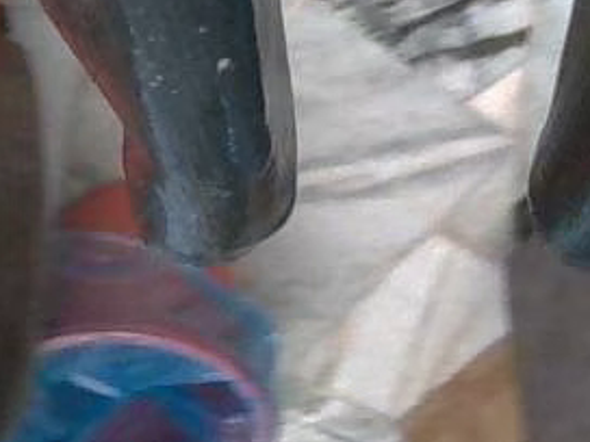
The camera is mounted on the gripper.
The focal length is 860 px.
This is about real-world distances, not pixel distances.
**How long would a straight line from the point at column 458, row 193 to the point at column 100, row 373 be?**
43.1 cm.

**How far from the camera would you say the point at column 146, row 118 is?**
6.9 cm.

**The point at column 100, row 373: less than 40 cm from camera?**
No.

